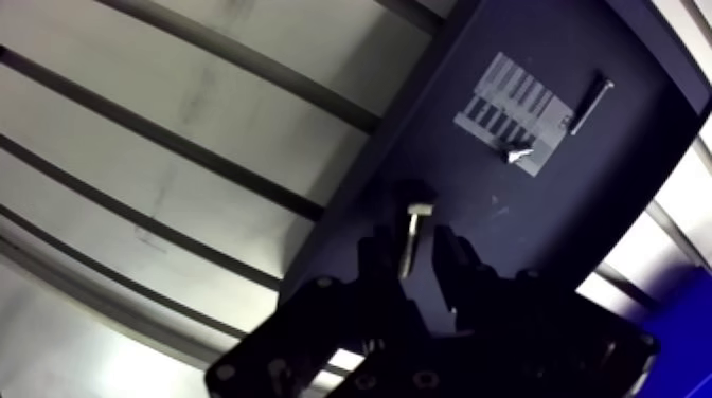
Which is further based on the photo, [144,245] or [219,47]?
[144,245]

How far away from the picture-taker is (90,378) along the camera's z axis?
0.811ft

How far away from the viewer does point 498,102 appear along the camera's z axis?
0.16 meters

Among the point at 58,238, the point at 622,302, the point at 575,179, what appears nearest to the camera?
the point at 575,179

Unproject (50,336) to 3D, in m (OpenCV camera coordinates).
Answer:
(-0.209, 0.096, 0.226)

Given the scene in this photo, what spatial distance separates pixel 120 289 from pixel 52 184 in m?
0.08

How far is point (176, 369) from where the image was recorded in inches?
9.25

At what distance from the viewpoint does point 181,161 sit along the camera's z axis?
17.7 centimetres

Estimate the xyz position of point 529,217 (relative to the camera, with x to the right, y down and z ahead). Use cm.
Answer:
(9.3, 0.7, 18.5)

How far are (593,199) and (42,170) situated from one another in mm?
294

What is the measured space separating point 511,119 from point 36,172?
243 mm

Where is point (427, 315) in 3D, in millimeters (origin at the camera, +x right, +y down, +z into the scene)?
(48, 63, 217)

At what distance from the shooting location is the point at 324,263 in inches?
7.81

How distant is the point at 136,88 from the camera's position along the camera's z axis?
0.16 metres

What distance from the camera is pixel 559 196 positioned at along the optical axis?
0.589 ft

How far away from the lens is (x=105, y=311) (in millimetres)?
218

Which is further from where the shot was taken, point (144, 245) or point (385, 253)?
point (144, 245)

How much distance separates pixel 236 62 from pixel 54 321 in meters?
0.21

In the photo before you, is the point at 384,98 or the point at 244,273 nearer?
the point at 384,98

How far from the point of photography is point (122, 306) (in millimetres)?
225

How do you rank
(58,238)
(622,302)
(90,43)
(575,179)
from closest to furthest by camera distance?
(90,43)
(575,179)
(58,238)
(622,302)

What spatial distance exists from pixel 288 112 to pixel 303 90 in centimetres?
1.1

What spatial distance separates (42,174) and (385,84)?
0.19 metres
